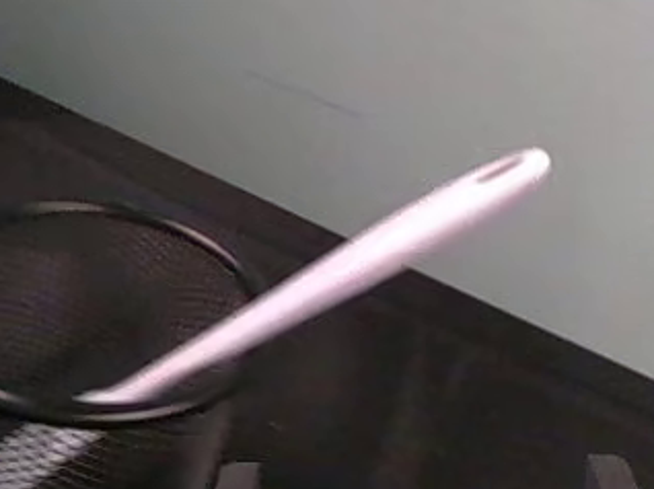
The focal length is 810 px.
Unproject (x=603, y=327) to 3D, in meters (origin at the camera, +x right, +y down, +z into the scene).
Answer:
(0.263, 0.079, 0.763)

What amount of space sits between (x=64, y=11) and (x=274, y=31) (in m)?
0.246

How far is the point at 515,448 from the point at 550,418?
1.28 inches

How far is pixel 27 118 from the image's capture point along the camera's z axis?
475 mm

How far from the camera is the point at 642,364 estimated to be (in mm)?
763

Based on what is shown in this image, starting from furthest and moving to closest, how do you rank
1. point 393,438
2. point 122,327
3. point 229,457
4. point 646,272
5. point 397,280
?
point 646,272 > point 397,280 > point 393,438 > point 229,457 > point 122,327

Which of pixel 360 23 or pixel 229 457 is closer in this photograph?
pixel 229 457

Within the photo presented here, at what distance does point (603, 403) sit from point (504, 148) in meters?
0.370

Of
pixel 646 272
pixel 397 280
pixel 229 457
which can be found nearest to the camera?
pixel 229 457

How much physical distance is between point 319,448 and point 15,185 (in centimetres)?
21.2

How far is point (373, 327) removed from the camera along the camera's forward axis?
0.402 m

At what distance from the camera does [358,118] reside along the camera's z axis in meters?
0.770

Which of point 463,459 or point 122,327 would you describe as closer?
point 122,327

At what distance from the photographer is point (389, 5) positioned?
0.713 meters

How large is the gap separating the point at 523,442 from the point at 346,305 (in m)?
0.109

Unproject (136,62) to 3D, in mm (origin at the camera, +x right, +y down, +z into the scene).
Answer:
(-197, -190, 842)

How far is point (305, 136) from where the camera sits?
80.0cm

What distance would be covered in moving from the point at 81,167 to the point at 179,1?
40.0 centimetres

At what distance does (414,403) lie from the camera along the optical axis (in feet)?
1.194

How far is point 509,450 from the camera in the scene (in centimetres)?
35.3

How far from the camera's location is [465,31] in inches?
27.43

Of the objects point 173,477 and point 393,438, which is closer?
point 173,477

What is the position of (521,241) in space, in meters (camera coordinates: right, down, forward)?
(0.184, -0.003, 0.759)
